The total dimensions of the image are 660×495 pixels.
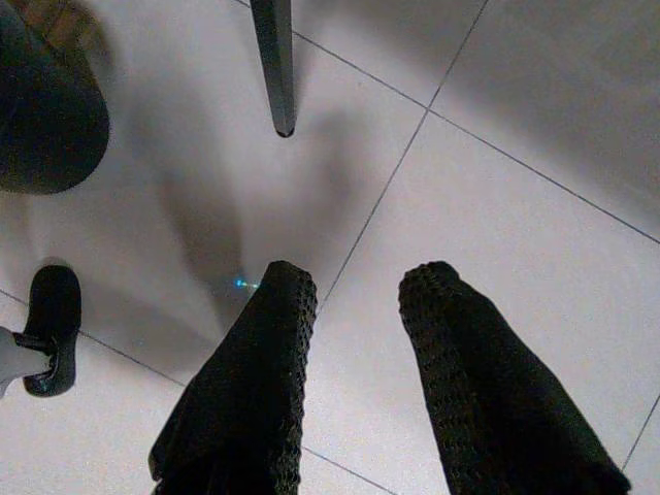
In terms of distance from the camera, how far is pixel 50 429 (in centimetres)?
58.5

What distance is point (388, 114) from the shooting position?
629 millimetres

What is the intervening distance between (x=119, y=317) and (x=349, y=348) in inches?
13.20

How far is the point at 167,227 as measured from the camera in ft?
1.969

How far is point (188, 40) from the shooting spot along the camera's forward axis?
0.606 m

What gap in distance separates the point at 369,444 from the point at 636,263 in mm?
505

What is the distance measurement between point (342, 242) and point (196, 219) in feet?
0.706

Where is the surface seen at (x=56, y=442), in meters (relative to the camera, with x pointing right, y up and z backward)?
(-0.384, -0.280, -0.586)

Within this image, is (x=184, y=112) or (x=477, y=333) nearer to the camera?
(x=477, y=333)

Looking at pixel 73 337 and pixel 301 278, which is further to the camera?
pixel 73 337

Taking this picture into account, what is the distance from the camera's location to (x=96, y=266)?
0.595 metres

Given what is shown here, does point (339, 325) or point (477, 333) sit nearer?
point (477, 333)

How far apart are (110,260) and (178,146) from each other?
189mm

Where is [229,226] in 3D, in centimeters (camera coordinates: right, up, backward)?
(-14.5, 2.5, -60.6)

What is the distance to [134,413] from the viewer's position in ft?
1.945

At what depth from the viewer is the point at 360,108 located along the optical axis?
0.626 meters

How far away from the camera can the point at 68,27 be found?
23.58 inches

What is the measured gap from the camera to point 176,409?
6.4cm

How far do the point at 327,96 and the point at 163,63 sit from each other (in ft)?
0.796

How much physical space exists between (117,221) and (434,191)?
18.47 inches

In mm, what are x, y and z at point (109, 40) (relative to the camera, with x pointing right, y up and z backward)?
(-318, 293, -602)
